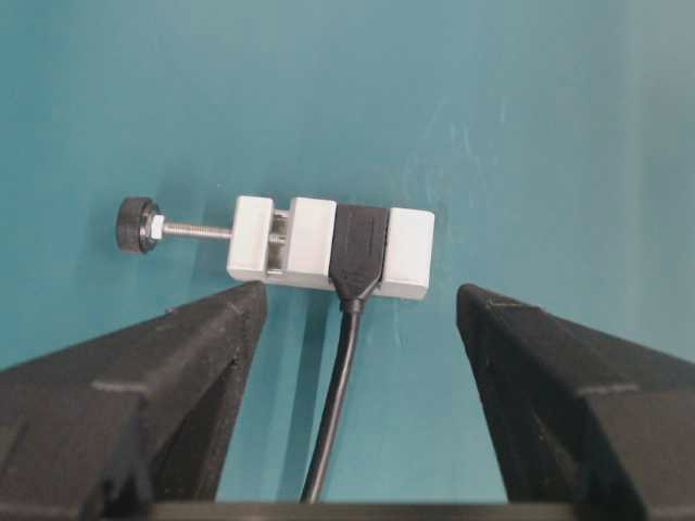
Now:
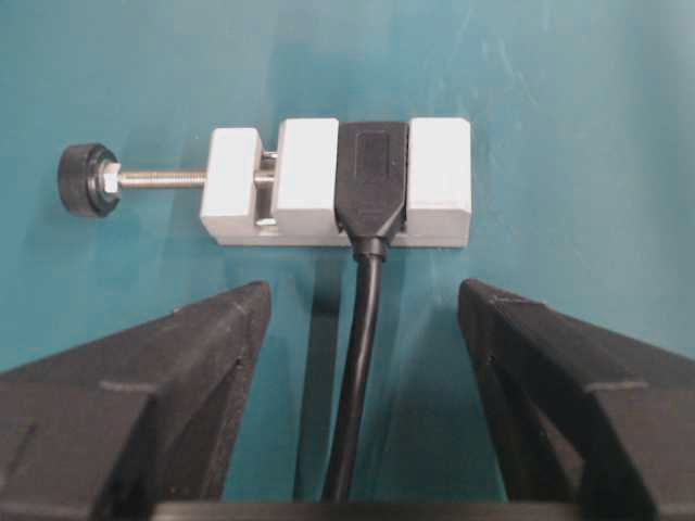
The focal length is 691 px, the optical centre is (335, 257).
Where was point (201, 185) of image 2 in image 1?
[227, 239]
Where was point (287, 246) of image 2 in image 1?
[287, 287]
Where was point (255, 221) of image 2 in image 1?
[266, 271]
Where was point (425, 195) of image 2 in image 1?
[396, 272]
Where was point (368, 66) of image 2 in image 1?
[359, 140]
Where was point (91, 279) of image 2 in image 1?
[132, 300]
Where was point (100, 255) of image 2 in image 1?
[139, 280]
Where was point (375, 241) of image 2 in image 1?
[357, 302]
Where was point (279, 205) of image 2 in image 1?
[289, 268]
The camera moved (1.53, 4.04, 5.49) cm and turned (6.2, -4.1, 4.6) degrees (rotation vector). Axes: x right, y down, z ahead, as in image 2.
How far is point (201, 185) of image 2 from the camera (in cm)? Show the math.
In image 1: (227, 239)
Lens distortion: small
Corrected for the turn = (227, 239) rotated by (-6.2, 4.1, -4.6) degrees = (279, 320)
Disparity in y = 320 − 185 = 135 px
Pixels from centre = 320 − 257 = 63 px
Depth = (focal length × move down − pixels from centre × move ahead) ÷ disparity = (691 × 4.04 − 63 × 5.49) ÷ 135 = (2791.64 − 345.87) ÷ 135 = 2445.77 ÷ 135 = 18.1 cm
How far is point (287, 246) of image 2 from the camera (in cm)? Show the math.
In image 1: (287, 287)
Lens distortion: small
Corrected for the turn = (287, 287) rotated by (-6.2, 4.1, -4.6) degrees = (342, 364)
Disparity in y = 364 − 246 = 118 px
Pixels from centre = 364 − 257 = 107 px
Depth = (focal length × move down − pixels from centre × move ahead) ÷ disparity = (691 × 4.04 − 107 × 5.49) ÷ 118 = (2791.64 − 587.43) ÷ 118 = 2204.21 ÷ 118 = 18.7 cm
